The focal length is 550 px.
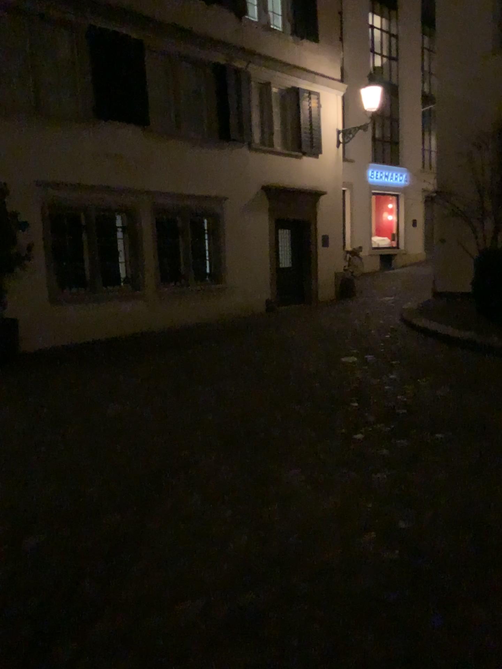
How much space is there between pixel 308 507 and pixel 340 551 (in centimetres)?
43

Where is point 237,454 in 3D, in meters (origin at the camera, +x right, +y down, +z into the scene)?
(-0.08, 0.83, 3.59)

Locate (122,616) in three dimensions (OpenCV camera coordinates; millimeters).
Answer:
(-483, 1102, 2086)

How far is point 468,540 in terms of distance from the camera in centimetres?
242

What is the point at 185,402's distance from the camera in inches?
193

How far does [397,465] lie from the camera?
327 centimetres

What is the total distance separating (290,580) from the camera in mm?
2227

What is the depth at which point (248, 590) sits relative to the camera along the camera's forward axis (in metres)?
2.18

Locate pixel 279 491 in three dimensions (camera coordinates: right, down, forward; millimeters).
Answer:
(165, 906, 3027)

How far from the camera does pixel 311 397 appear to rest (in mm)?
4789

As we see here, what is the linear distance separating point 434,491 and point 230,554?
1.17m

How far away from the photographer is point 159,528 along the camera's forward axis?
273 centimetres

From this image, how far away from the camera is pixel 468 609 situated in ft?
6.52

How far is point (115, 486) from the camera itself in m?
3.24
